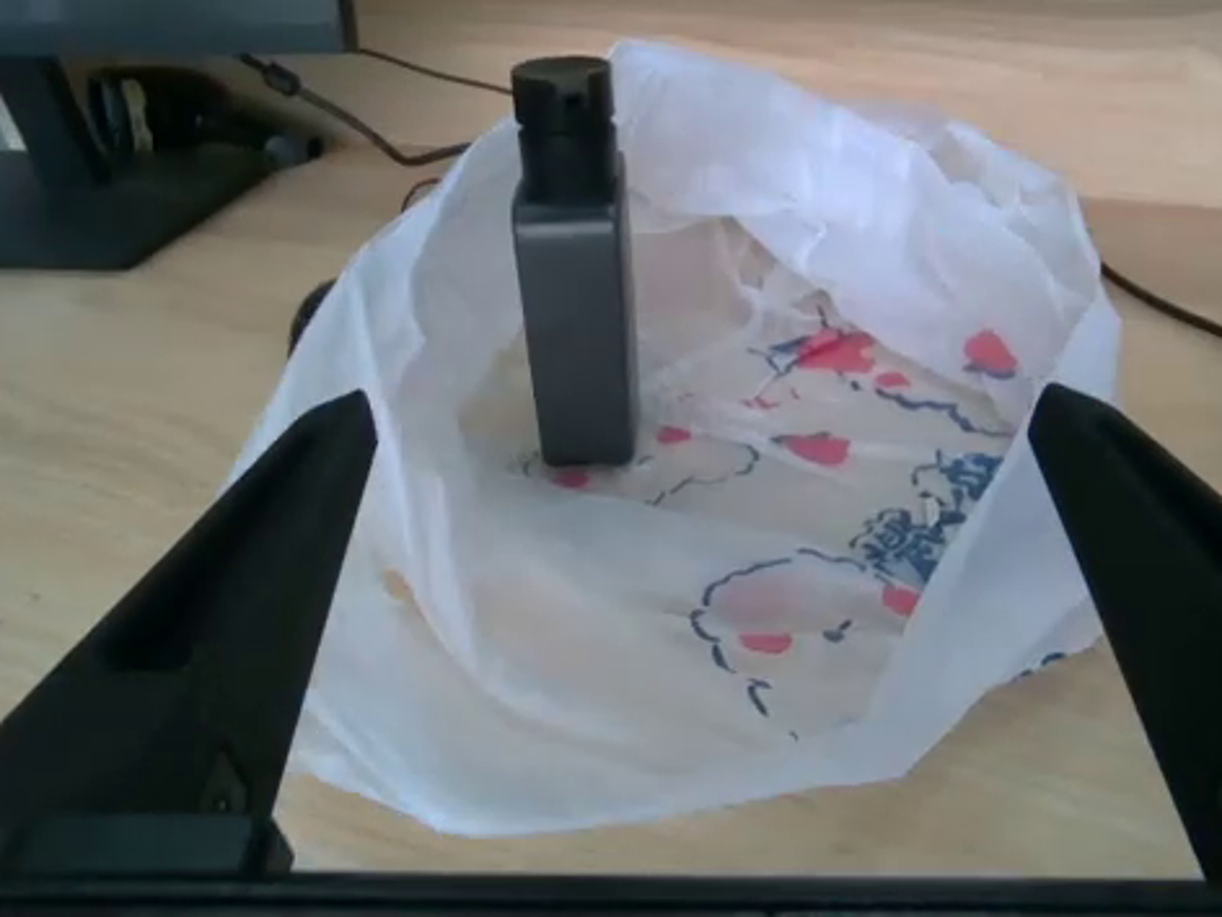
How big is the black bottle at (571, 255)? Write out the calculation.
Real span ≈ 13.8 cm
Edge pixels: (559, 57), (585, 466)
Span in the image = √((585 − 559)² + (466 − 57)²) = 410 px
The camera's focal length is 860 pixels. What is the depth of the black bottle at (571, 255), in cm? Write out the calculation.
Distance = focal length × real span ÷ span in the image = 860 × 13.8 ÷ 410 = 28.9 cm
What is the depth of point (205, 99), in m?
0.641
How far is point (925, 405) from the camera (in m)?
0.350
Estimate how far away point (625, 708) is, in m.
0.195
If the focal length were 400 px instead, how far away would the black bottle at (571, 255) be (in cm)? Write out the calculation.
Distance = focal length × real span ÷ span in the image = 400 × 13.8 ÷ 410 = 13.5 cm
